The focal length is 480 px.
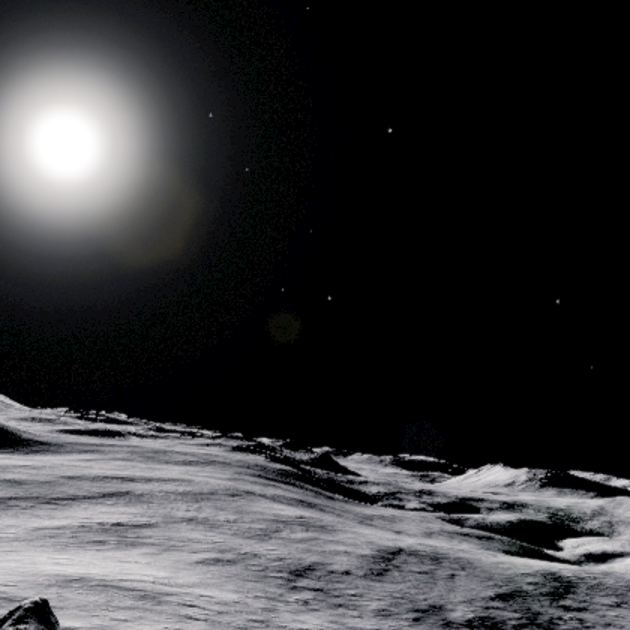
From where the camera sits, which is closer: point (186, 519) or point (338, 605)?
point (338, 605)

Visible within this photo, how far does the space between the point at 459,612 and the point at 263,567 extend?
16916 millimetres

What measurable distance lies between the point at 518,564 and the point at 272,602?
130 feet

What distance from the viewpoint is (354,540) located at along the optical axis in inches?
2210

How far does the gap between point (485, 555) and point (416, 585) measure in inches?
957

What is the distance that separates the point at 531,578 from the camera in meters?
49.0

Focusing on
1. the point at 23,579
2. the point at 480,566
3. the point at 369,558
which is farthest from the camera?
the point at 480,566

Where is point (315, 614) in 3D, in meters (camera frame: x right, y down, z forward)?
(0.10, 20.40, 29.96)

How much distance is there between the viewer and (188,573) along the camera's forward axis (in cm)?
3391

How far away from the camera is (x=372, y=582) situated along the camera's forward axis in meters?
40.0

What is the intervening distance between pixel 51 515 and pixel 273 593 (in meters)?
35.4

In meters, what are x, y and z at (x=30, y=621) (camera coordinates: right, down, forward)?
(-4.45, 4.88, 7.23)

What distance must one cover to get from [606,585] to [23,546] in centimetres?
6006

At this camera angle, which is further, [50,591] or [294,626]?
[294,626]

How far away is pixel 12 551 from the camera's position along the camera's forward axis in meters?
37.3

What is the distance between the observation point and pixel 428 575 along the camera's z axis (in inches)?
1772

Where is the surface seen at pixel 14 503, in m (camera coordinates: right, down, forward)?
(-37.45, 24.21, 59.83)

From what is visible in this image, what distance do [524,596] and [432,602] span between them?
12.1 metres

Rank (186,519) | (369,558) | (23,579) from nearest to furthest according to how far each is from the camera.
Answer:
(23,579)
(369,558)
(186,519)

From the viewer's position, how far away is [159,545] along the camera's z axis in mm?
43616

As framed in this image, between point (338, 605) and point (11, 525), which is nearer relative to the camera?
point (338, 605)

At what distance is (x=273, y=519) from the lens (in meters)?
63.4

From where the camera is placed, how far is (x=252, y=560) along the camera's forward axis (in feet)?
137
